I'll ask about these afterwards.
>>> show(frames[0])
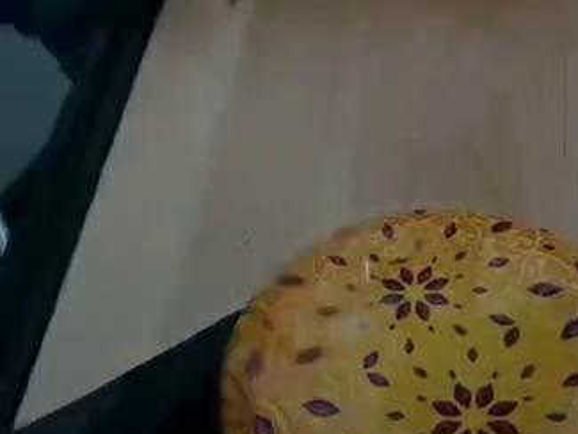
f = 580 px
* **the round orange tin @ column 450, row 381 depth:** 2.7 inches
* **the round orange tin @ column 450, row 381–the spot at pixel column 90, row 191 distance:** 5.8 inches
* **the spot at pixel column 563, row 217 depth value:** 5.9 inches
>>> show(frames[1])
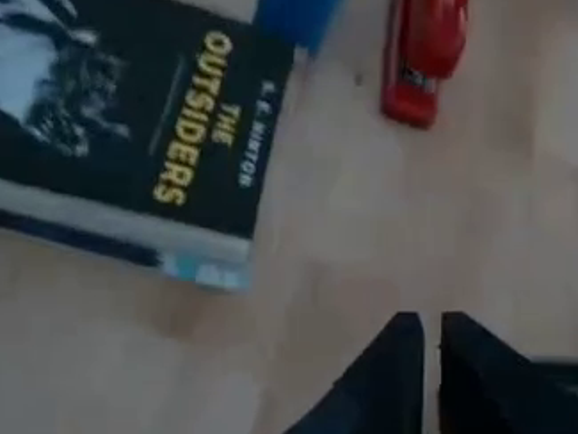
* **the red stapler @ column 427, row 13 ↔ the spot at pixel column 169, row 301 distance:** 9.2 inches
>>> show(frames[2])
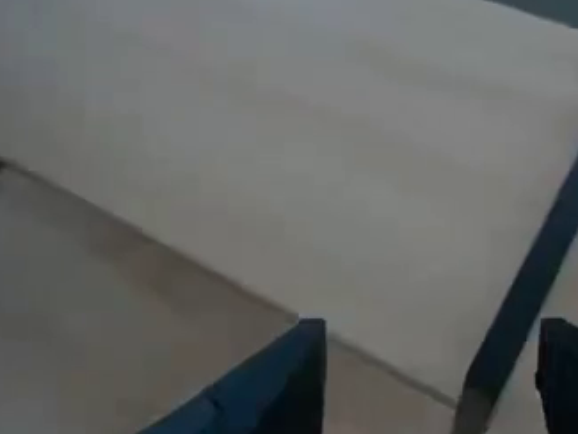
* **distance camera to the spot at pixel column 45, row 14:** 13.3 inches
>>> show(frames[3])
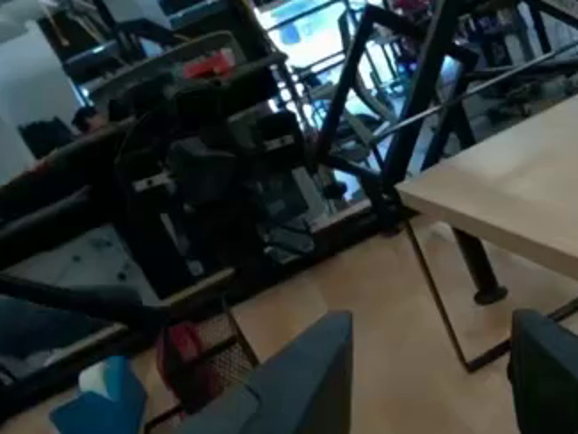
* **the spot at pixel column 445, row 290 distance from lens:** 20.4 inches
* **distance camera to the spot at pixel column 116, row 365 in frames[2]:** 14.9 inches
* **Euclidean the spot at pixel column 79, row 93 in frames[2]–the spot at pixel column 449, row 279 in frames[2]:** 7.8 inches
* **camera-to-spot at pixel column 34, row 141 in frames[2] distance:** 11.2 inches
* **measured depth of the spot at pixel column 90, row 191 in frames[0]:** 7.4 inches
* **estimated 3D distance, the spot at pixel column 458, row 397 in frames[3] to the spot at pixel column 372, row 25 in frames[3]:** 17.1 inches
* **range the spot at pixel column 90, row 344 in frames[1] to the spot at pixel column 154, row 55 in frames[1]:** 6.2 inches
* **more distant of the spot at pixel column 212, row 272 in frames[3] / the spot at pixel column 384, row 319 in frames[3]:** the spot at pixel column 212, row 272 in frames[3]
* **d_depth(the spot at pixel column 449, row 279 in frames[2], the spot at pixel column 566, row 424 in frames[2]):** 5.4 inches
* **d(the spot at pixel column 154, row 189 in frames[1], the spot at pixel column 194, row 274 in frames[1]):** 1.8 inches
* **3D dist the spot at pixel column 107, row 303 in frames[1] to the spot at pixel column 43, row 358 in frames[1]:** 1.4 inches
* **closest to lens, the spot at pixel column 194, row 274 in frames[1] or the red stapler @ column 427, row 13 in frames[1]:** the spot at pixel column 194, row 274 in frames[1]
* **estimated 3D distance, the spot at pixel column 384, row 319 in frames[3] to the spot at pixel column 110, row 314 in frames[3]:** 15.6 inches
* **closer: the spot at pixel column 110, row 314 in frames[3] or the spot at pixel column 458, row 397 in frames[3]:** the spot at pixel column 458, row 397 in frames[3]
